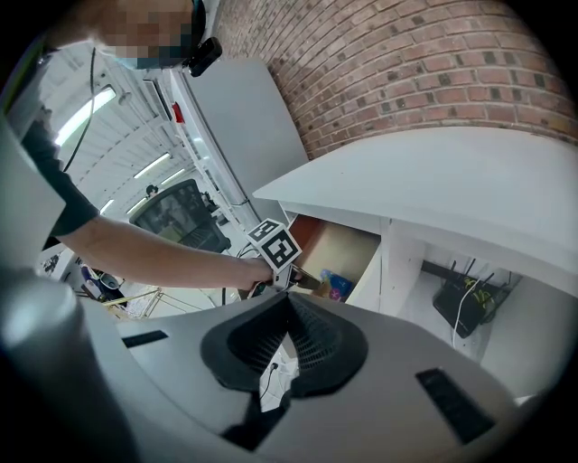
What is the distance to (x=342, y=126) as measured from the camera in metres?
0.584

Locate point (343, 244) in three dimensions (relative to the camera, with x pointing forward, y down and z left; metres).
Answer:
(0.386, 0.044, -0.160)

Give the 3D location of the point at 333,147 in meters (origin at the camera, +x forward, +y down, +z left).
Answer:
(0.717, -0.482, -0.262)

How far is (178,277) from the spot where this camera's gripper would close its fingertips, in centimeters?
18.7

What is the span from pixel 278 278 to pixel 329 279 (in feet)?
0.489

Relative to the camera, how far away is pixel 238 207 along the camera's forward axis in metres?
0.740

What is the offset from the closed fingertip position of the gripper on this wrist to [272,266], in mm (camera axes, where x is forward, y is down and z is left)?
(130, 12, 23)

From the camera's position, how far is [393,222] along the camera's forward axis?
0.156 metres

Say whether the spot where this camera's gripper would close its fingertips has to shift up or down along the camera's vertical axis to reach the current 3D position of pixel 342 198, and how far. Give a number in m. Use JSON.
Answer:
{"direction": "up", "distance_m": 0.085}

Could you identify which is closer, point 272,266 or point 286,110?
point 272,266

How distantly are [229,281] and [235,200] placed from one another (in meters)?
0.571

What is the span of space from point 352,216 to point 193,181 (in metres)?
0.963

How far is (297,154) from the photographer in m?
0.793

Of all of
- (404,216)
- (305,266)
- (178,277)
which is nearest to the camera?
(404,216)

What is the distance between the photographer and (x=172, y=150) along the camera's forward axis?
333.7 cm

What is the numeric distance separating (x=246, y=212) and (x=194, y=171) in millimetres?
5988

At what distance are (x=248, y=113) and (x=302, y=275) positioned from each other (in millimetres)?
808

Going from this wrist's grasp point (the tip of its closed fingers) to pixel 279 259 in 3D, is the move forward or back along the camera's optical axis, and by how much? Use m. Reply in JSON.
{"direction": "forward", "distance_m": 0.135}

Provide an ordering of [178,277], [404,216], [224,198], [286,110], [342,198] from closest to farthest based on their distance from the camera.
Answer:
[404,216] < [342,198] < [178,277] < [286,110] < [224,198]

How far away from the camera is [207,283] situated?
209 millimetres

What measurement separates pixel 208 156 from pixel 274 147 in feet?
1.200

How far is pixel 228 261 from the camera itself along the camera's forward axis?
0.748ft

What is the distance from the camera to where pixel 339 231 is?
41.8 centimetres

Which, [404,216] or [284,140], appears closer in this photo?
[404,216]

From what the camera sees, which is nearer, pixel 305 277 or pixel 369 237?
pixel 305 277

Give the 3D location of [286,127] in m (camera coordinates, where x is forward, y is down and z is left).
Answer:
(0.713, -0.618, 0.015)

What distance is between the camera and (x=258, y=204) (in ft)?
2.401
